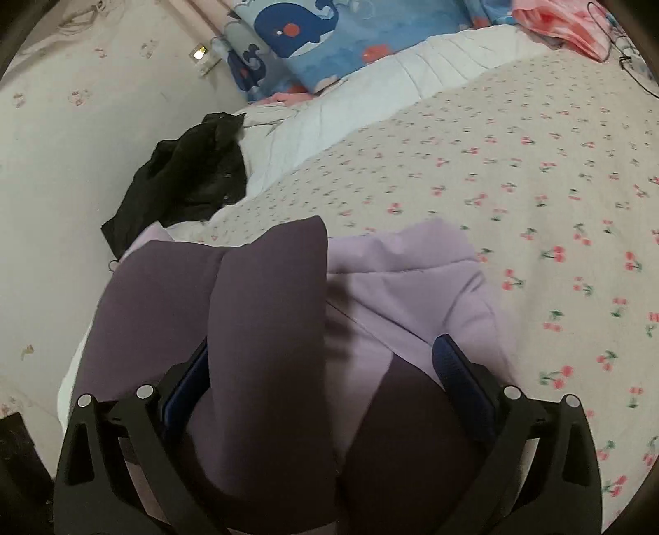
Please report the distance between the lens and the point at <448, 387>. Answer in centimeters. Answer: approx. 8.8 centimeters
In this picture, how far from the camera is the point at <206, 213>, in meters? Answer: approx. 0.521 meters
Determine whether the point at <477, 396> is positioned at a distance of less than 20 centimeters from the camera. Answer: yes
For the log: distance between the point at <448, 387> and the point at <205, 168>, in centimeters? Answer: approx. 62.7 centimeters
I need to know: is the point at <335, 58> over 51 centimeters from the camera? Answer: yes
